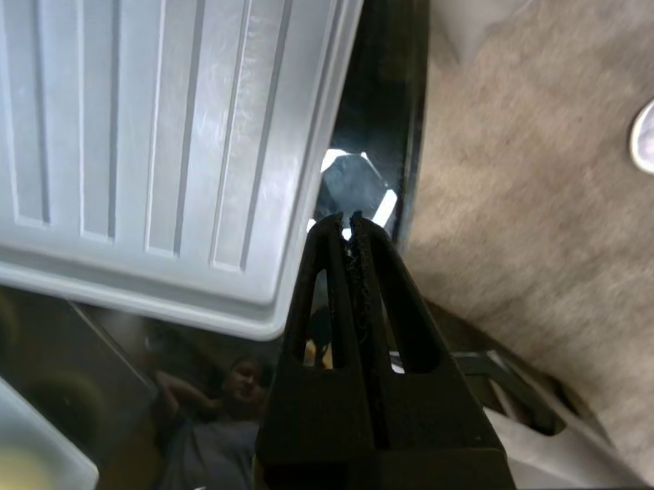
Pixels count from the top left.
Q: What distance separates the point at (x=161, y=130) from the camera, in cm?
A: It's roughly 19.7 cm from the lens.
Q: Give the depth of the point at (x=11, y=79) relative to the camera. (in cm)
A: Maybe 18.7 cm.
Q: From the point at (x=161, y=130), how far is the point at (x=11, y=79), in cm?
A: Roughly 6.6 cm.
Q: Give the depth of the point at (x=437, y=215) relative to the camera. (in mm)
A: Its depth is about 657 mm.
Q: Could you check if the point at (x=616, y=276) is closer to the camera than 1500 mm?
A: Yes.
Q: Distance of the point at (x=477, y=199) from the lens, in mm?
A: Approximately 644 mm.
